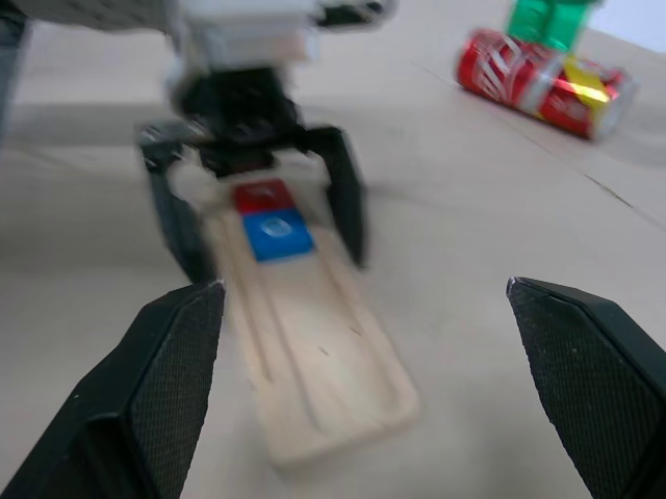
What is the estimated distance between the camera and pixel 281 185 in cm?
24.4

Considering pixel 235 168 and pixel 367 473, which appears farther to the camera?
pixel 235 168

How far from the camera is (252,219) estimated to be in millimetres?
217

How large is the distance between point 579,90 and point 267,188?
261mm

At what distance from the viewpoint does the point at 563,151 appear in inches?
11.91

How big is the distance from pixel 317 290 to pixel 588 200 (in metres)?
0.189

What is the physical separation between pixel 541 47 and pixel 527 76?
3.0 centimetres

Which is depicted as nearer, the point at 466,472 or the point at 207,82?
the point at 466,472

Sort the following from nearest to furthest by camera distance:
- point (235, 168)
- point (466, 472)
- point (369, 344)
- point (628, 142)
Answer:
point (466, 472) < point (369, 344) < point (235, 168) < point (628, 142)

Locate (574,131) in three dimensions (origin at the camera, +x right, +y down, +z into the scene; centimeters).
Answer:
(19.6, -9.3, 32.2)

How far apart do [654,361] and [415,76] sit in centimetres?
38.5

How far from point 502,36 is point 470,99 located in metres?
0.059

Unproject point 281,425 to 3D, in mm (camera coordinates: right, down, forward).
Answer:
(-16, 62, 142)

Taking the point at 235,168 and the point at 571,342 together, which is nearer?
the point at 571,342

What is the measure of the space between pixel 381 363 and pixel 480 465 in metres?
0.049

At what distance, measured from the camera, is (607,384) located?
0.218ft

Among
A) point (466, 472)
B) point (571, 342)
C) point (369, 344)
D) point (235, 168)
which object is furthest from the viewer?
point (235, 168)

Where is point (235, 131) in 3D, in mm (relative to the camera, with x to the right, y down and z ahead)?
(-41, -52, 182)

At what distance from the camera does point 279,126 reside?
0.192 metres

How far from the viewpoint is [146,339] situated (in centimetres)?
6.7

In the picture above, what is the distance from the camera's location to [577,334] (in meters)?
0.074

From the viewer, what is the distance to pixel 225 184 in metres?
0.244

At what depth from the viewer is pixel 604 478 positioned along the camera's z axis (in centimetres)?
6.7
